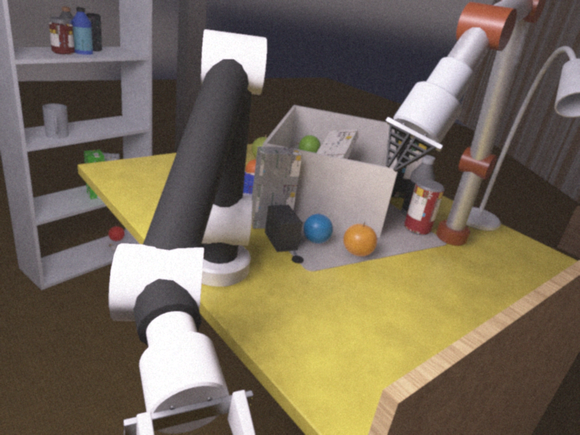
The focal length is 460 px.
1. Under 200 centimeters from the camera, the can at pixel column 423, row 206? Reply YES or NO.
YES.
2. Please tell me the depth of the box at pixel column 274, row 180 as seen from the camera.
97.5 centimeters.
3. Order the ball at pixel column 317, row 228 and the spot at column 141, row 284 by distance to the camera: which is closest?
The spot at column 141, row 284.
4. Tell me the distance from the camera to the spot at column 197, row 283.
51.9 centimeters.
5. I'd like the distance from the camera to the spot at column 189, row 422.
43.8 centimeters.
